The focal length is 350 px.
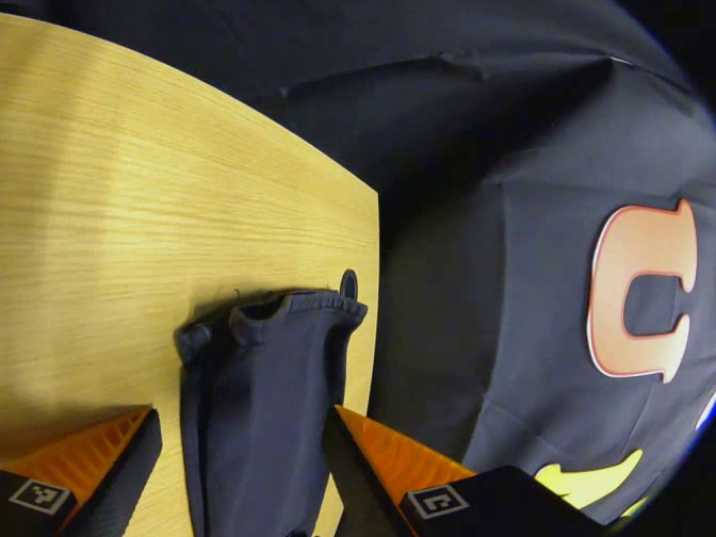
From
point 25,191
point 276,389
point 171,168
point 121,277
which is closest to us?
point 25,191

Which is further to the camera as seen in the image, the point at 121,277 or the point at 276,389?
the point at 276,389

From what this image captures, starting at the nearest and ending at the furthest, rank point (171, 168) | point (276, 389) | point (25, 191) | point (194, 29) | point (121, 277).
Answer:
1. point (25, 191)
2. point (121, 277)
3. point (171, 168)
4. point (276, 389)
5. point (194, 29)

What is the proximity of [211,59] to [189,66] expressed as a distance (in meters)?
0.05

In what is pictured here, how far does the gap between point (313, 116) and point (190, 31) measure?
0.29m

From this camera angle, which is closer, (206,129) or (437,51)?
(206,129)

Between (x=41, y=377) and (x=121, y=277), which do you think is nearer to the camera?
(x=41, y=377)

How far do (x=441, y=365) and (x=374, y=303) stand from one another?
15.0 cm

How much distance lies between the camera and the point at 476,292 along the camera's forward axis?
1.560 ft

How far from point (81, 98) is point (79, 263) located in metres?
0.07

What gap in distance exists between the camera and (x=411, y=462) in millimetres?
99

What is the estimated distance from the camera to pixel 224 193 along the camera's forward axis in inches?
6.73

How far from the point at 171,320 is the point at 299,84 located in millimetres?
572

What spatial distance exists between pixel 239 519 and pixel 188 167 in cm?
26.4

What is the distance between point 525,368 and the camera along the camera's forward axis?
0.45 metres

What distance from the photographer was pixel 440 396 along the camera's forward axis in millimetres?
486

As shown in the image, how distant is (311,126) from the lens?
1.876 ft

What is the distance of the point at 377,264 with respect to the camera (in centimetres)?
50.5

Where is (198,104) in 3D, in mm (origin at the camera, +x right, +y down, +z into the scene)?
(-76, -100, 146)

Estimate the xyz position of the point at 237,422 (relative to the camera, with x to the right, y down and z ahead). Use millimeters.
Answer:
(-61, 96, 160)

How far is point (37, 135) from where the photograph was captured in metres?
0.07

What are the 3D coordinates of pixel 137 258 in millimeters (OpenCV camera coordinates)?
(-88, -6, 117)

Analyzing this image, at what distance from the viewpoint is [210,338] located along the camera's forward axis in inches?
5.93
